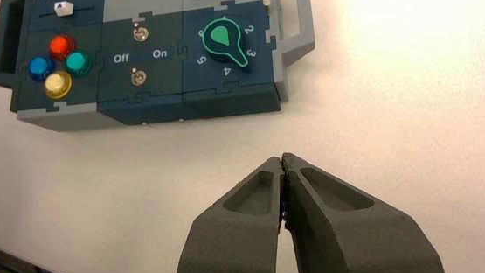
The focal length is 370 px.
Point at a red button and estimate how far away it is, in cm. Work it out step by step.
Location: (63, 43)
Edge pixels: (51, 56), (71, 36)
Span in pixels = √((71 - 51)² + (56 - 36)²) = 28 px
Real span ≈ 3.3 cm
Depth = focal length · real span / span in pixels = 370 · 3.3 / 28 = 43.6 cm
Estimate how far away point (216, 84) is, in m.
0.399
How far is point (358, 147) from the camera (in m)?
0.438
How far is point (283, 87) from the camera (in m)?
0.409
